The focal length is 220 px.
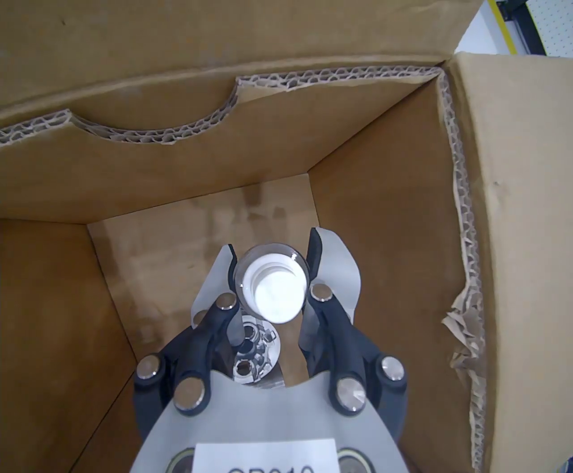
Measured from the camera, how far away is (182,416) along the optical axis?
0.054 m

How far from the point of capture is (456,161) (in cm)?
9.0

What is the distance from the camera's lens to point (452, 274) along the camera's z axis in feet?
0.343

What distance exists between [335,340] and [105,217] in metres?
0.216

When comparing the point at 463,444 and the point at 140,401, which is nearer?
the point at 140,401

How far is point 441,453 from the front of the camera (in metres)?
0.146

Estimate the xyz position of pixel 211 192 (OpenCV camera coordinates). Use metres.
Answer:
(-0.067, -0.045, 0.210)

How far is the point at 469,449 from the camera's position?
0.378 feet

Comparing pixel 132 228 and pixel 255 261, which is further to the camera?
pixel 132 228

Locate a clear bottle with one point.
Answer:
(275, 291)

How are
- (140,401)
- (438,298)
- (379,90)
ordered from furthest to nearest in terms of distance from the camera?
(438,298), (379,90), (140,401)

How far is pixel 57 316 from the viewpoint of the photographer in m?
0.139

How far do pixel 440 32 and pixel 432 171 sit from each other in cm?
5.6

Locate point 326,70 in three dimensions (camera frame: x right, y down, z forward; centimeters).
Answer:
(1.7, -6.1, 7.4)

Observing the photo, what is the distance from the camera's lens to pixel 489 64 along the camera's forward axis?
8.2 cm

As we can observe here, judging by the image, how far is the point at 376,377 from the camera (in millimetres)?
65

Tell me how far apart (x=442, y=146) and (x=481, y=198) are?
29 millimetres

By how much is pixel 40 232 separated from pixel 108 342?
0.336 feet
